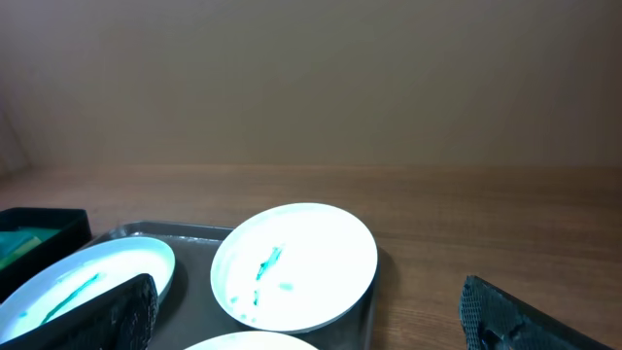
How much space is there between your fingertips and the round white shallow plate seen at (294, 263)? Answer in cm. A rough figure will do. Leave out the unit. 28
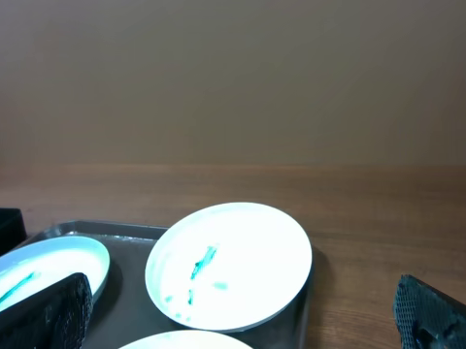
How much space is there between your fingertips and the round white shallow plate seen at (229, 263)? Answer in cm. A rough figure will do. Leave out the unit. 28
